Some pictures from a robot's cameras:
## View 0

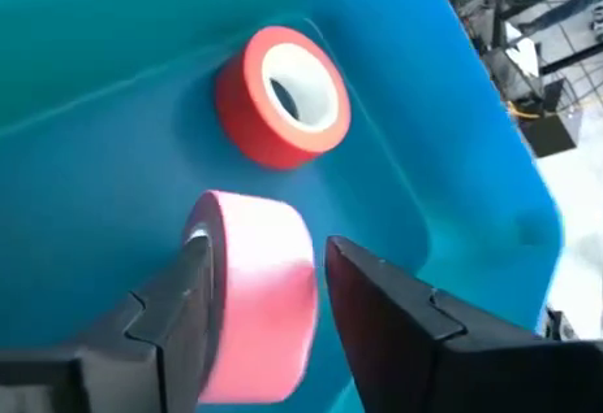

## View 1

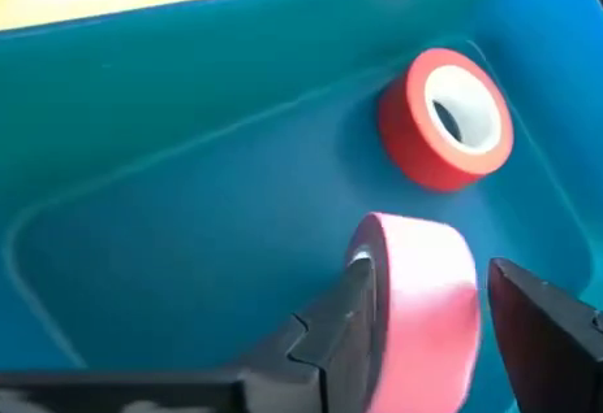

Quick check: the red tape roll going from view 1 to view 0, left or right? left
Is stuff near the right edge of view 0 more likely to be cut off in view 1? yes
